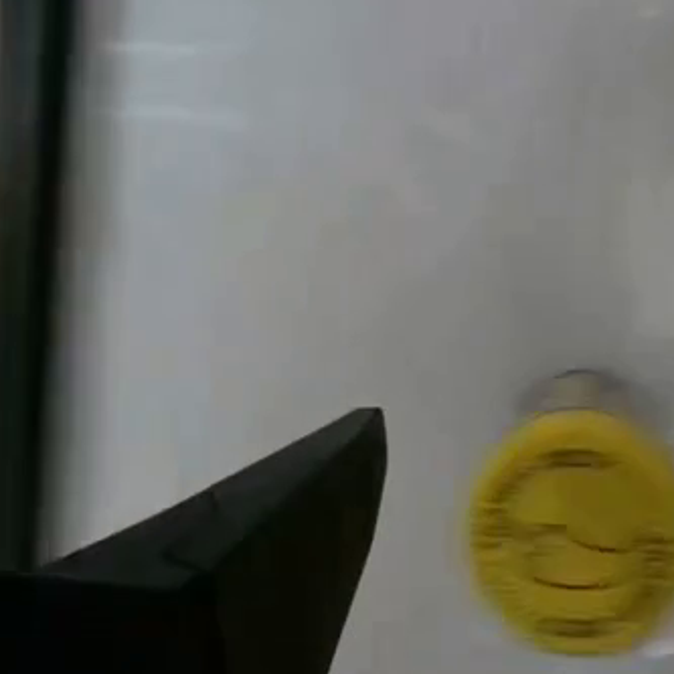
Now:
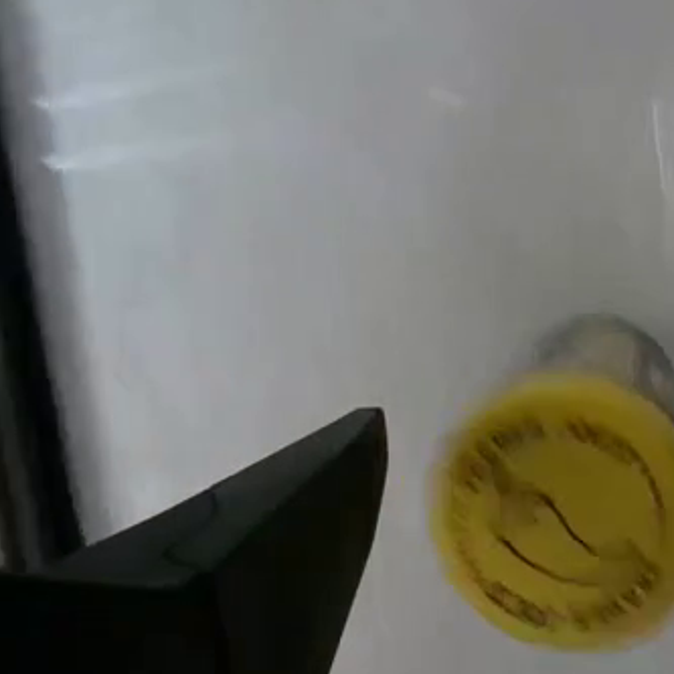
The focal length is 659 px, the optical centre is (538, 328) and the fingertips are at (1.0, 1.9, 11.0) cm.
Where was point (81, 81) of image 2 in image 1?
[158, 37]
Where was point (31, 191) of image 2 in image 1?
[82, 137]
